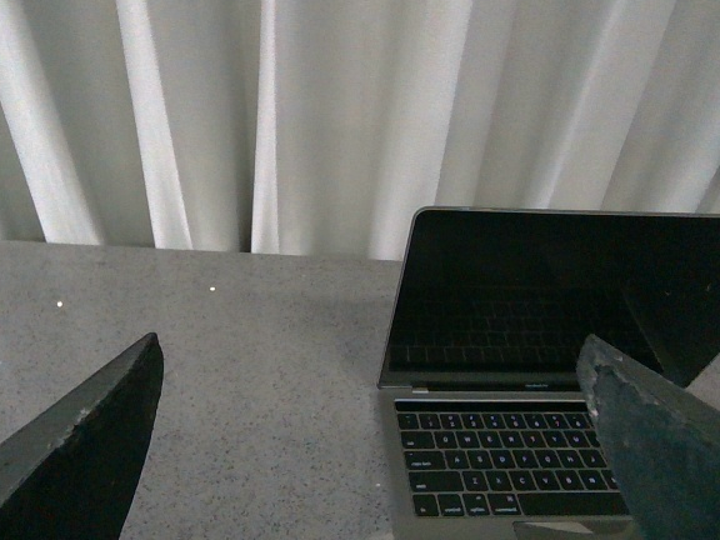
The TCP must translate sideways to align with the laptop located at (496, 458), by 0.137 metres to the right.
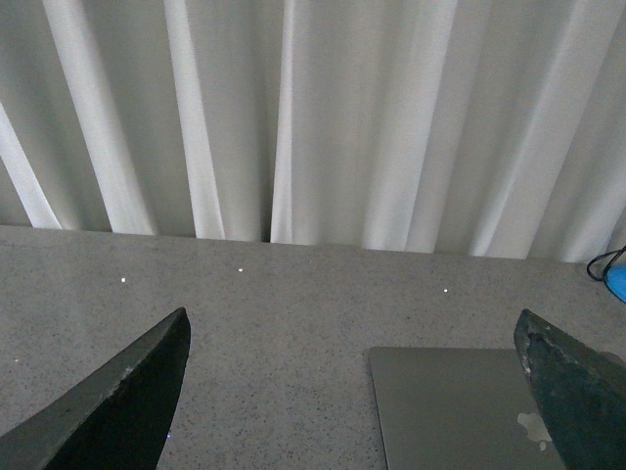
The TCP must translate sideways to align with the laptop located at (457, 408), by 0.142 metres to the right.
